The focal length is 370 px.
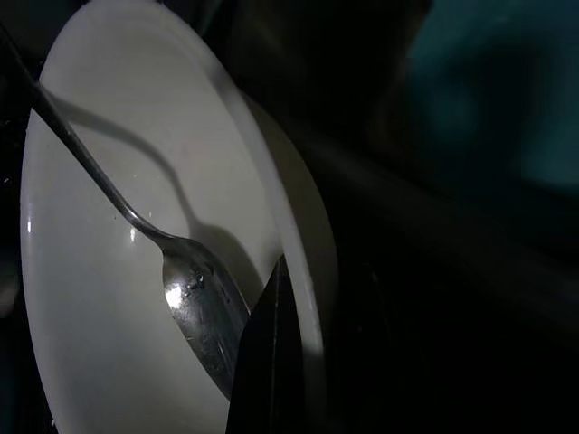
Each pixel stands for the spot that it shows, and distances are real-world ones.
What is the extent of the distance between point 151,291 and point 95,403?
51 mm

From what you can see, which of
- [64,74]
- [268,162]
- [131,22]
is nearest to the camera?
[268,162]

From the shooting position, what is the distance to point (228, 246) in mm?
142

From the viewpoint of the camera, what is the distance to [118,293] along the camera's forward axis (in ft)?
0.576

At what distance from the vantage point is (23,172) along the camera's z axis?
16.8 centimetres

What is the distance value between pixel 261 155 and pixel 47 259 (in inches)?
6.28

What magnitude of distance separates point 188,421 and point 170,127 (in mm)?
116

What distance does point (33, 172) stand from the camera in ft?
0.549

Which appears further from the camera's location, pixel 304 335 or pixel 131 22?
pixel 131 22

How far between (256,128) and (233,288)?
8.3 centimetres

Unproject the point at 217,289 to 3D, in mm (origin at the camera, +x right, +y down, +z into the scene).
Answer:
(-27, 27, 134)

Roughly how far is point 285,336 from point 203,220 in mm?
89

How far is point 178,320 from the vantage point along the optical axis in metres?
0.146

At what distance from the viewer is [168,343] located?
0.168 m

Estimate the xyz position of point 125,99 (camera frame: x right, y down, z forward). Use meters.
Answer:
(-0.061, -0.042, 0.134)

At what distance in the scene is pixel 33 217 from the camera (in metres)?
0.172

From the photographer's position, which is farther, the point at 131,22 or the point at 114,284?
the point at 114,284

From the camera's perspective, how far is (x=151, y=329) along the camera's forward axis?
0.172 meters

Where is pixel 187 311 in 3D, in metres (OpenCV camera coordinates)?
(-0.040, 0.037, 0.142)

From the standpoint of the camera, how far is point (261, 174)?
2.51 inches

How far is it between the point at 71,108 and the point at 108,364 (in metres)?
0.111

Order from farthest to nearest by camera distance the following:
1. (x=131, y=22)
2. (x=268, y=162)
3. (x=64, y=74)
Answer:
(x=64, y=74) → (x=131, y=22) → (x=268, y=162)

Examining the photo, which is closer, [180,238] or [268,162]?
[268,162]
